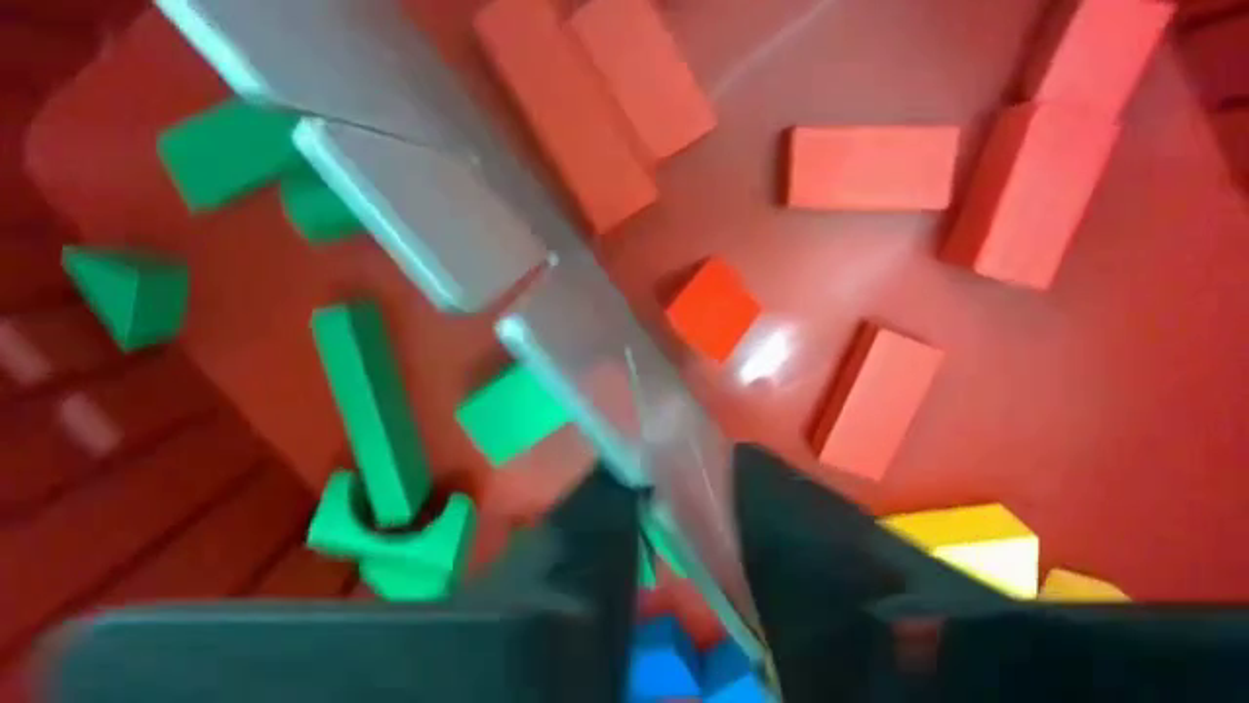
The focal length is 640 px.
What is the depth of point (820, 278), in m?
0.254
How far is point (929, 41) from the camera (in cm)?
23.0
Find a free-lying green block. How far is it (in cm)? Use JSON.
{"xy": [227, 149], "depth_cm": 23.0}
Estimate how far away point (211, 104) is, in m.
0.244
